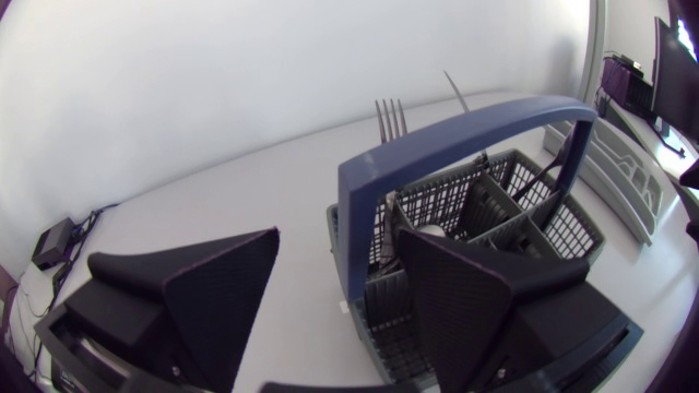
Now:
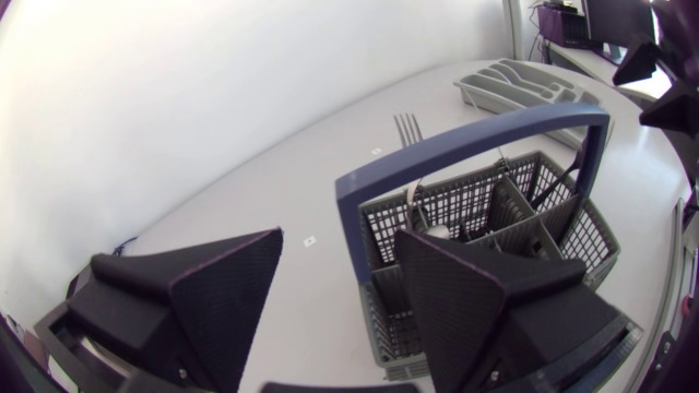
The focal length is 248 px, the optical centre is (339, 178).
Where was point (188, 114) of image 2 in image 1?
[207, 69]
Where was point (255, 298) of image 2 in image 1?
on the gripper
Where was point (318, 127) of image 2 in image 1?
[369, 125]
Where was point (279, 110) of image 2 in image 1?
[325, 92]
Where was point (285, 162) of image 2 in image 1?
[322, 163]
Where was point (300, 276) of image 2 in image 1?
[329, 355]
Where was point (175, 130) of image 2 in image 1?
[186, 87]
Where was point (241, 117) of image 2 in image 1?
[276, 89]
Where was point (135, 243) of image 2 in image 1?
[116, 211]
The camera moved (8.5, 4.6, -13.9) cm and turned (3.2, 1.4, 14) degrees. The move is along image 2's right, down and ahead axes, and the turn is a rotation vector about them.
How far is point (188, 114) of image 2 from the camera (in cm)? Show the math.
Match in image 1: (207, 69)
Lens distortion: too large to triangulate
Estimated depth ≈ 53.4 cm
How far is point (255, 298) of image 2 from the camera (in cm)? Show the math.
Match in image 1: it moves with the camera, so can't triangulate
Estimated depth ≈ 7.7 cm
